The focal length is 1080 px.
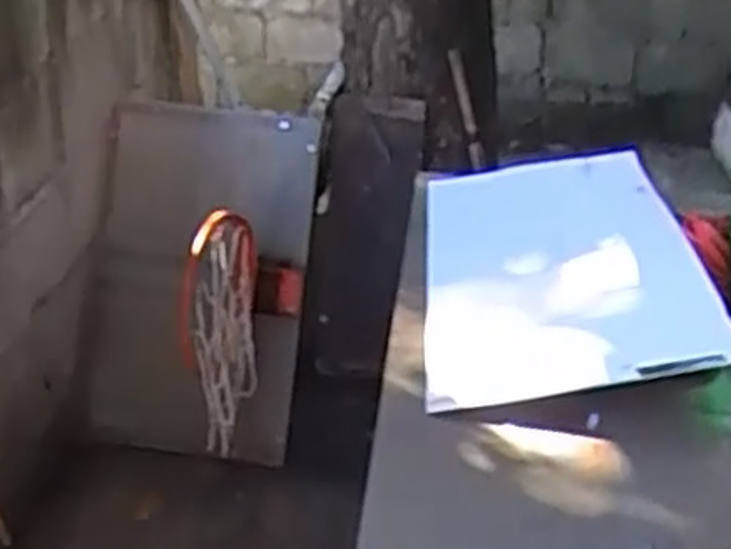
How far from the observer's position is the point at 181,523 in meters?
2.099

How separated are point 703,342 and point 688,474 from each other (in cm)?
14.3

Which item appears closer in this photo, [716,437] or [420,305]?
[716,437]

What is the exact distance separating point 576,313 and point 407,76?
144.9 centimetres

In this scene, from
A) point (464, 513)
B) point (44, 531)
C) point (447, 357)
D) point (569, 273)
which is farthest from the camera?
point (44, 531)

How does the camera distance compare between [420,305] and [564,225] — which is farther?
[564,225]

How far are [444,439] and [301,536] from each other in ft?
3.657

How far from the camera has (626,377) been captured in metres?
1.081

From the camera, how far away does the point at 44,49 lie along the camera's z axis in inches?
91.01

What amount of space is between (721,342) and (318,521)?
1.210 metres

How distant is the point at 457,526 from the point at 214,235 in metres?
1.300

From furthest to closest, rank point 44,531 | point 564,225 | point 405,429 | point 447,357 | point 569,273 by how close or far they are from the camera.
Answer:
point 44,531 → point 564,225 → point 569,273 → point 447,357 → point 405,429

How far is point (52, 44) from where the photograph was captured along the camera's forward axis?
2.395 metres

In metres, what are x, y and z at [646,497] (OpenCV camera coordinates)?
(0.270, 0.215, 1.013)

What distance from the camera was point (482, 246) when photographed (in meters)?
1.698

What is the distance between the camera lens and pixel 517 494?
99.4 cm

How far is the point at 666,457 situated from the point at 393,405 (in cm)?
28.8

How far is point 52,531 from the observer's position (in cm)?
203.0

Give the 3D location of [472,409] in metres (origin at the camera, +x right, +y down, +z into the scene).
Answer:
(0.110, 0.139, 1.099)

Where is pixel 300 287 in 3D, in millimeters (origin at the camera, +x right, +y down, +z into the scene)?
(-142, 28, 2392)

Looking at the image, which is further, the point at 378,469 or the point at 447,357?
the point at 447,357

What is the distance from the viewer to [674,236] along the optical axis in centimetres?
130.0

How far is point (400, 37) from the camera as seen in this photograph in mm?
2463
